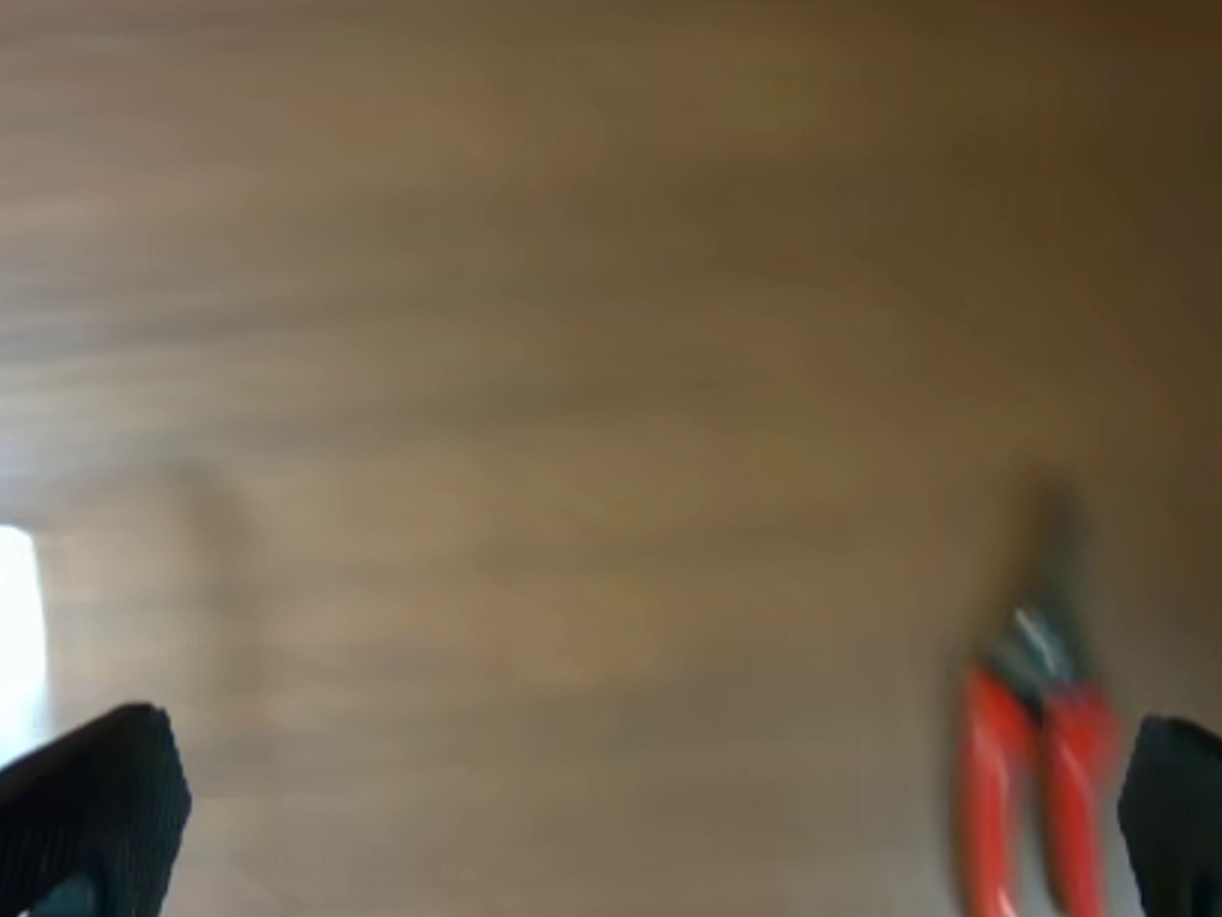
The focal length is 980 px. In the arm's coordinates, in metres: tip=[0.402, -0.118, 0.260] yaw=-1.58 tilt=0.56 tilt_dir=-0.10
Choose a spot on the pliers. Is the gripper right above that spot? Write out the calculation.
Pliers: pixel (1034, 699)
Spot straight below the gripper: (610, 590)
Offset right in the image ~ 0.161 m
Offset up in the image ~ -0.041 m
Image right, in the arm's axes = (cos(yaw), sin(yaw)) = (cos(-1.58), sin(-1.58)) = (-0.009, -1.000)
Image up, in the arm's axes = (-sin(yaw), cos(yaw)) = (1.000, -0.009)
Move = offset right * image right + offset up * image up = 0.161 * (-0.009, -1.000) + (-0.041) * (1.000, -0.009) = (-0.042, -0.161) m
Goal = tip + move = (0.402, -0.118) + (-0.042, -0.161) = (0.360, -0.279) m
Length of the move = sqrt((-0.042)**2 + (-0.161)**2) = 0.166 m
Lined up (within 0.02 m)? 0.166 >= 0.02, so no
